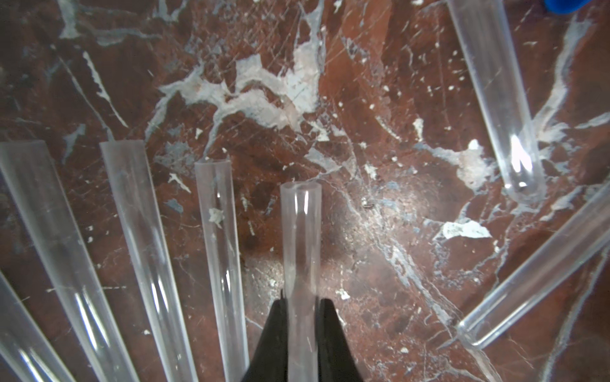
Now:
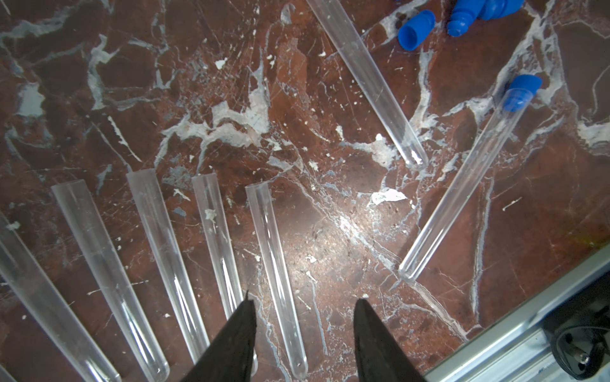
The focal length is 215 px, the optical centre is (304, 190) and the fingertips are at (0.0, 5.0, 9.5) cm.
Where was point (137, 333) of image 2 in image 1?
[105, 347]
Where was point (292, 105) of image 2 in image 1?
[356, 76]
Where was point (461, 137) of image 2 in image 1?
[592, 164]
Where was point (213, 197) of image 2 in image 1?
[223, 193]
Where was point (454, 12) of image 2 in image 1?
out of view
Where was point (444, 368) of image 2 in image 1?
out of view
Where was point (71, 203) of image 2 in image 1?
[25, 172]
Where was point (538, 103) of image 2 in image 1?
out of view
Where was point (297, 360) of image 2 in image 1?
out of view
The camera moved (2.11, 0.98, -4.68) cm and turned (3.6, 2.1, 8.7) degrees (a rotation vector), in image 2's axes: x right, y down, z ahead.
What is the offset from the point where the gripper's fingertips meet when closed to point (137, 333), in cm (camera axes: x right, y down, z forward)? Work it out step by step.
In image 1: (105, 347)
Lens distortion: small
Without the rotation = (105, 347) rotated by (-3.6, -2.1, -8.7) degrees = (108, 407)
Shift in y = 407 − 333 = 74 px
Pixels from centre = 407 − 190 = 217 px
Depth = (focal length × move down − pixels from centre × move ahead) ÷ shift = (215 × 0.98 − 217 × (-4.68)) ÷ 74 = (210.7 − (-1015.56)) ÷ 74 = 1226.26 ÷ 74 = 16.6 cm
Right of the camera ≈ -12.9 cm
Down from the camera ≈ 10.4 cm
Offset = (right, down, depth) − fingertips = (-12.9, 10.4, 16.6) − (0.0, 5.0, 9.5) = (-12.9, 5.4, 7.1) cm
Between the fingers? no
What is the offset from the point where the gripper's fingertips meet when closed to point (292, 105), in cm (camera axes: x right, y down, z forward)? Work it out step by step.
In image 1: (356, 76)
Lens distortion: small
Without the rotation = (356, 76) rotated by (-3.6, -2.1, -8.7) degrees = (330, 88)
Shift in x = 330 − 292 = 38 px
Pixels from centre = 330 − 304 = 26 px
Depth = (focal length × move right − pixels from centre × move ahead) ÷ shift = (215 × 2.11 − 26 × (-4.68)) ÷ 38 = (453.65 − (-121.68)) ÷ 38 = 575.33 ÷ 38 = 15.1 cm
Right of the camera ≈ -0.9 cm
Down from the camera ≈ -5.6 cm
Offset = (right, down, depth) − fingertips = (-0.9, -5.6, 15.1) − (0.0, 5.0, 9.5) = (-0.9, -10.6, 5.6) cm
Between the fingers? no
